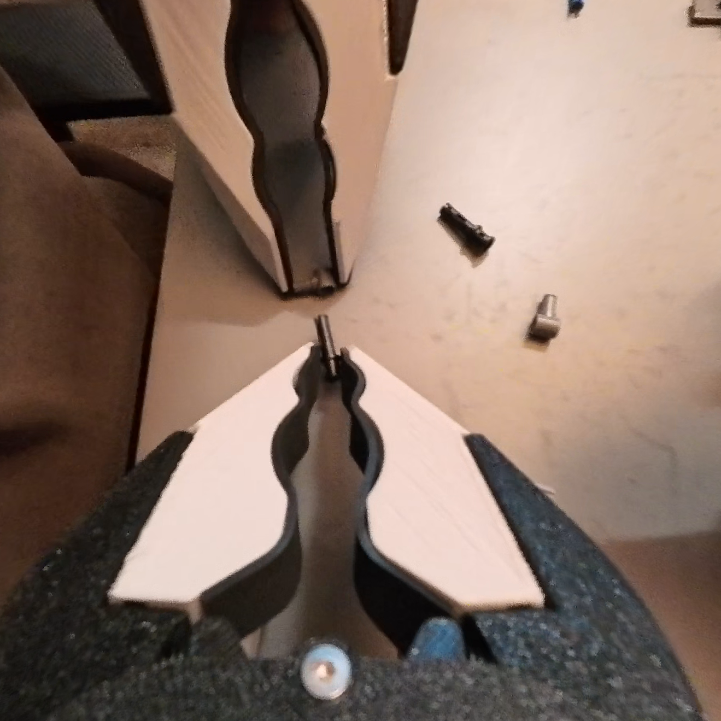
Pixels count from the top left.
I'd like the distance from the camera to the point at x=452, y=217.

175 mm

Judging from the image, how far is the point at x=452, y=217 from the point at x=63, y=86?

284 mm

The point at x=572, y=583 closer than 30 mm to the lens?

no

